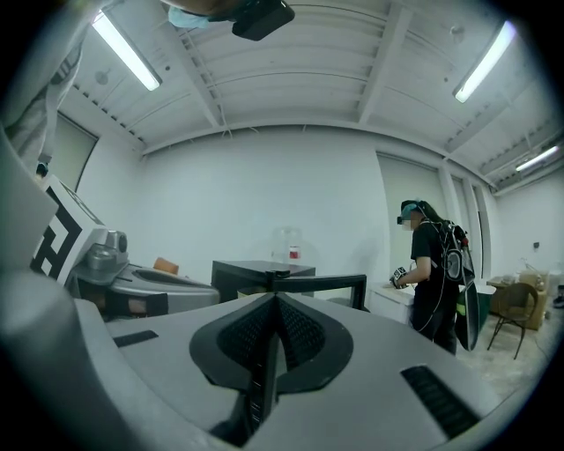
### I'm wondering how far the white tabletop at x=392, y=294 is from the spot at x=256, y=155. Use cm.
That's roughly 205 cm.

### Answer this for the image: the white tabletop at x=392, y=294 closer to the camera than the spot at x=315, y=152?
Yes.

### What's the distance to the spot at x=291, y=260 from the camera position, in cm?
Roughly 101 cm from the viewpoint.

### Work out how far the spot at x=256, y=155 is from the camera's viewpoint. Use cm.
I'd estimate 158 cm.

